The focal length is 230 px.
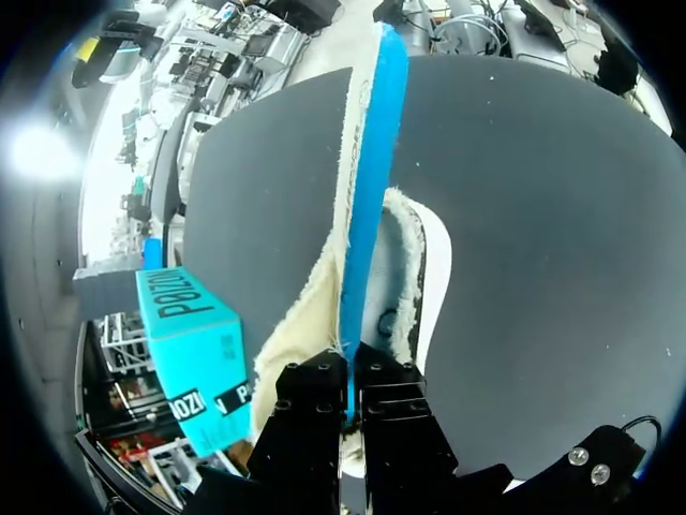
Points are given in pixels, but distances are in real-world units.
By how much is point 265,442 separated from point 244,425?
0.432 meters

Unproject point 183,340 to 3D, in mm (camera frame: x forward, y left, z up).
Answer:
(239, 228, -107)

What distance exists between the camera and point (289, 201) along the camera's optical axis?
243 millimetres

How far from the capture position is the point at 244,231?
0.303 m

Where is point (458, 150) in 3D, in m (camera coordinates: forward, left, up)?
(0.140, -0.081, 0.084)

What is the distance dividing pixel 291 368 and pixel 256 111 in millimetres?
385

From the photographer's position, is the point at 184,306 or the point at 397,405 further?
the point at 184,306

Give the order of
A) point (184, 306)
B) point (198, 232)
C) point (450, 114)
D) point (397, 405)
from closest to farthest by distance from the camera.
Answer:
point (397, 405)
point (450, 114)
point (184, 306)
point (198, 232)

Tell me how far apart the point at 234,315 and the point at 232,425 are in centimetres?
22.9

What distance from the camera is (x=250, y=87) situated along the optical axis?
1449 mm

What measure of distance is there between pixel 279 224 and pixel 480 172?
0.706 ft

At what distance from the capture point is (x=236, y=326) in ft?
1.032

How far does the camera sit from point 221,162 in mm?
363

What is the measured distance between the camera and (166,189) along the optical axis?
0.832 m

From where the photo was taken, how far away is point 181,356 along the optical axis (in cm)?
23.5

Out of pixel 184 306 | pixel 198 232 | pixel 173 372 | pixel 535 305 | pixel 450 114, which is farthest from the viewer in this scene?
pixel 198 232

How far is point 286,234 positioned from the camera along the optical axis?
0.248 meters

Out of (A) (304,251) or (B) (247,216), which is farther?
(B) (247,216)

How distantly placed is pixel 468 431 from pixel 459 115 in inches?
10.51

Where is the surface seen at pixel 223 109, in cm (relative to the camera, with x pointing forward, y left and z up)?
(193.1, 149.6, 182.6)

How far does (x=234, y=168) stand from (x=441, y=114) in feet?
1.077

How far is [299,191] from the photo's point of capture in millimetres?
233

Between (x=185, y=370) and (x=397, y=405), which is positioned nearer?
(x=397, y=405)
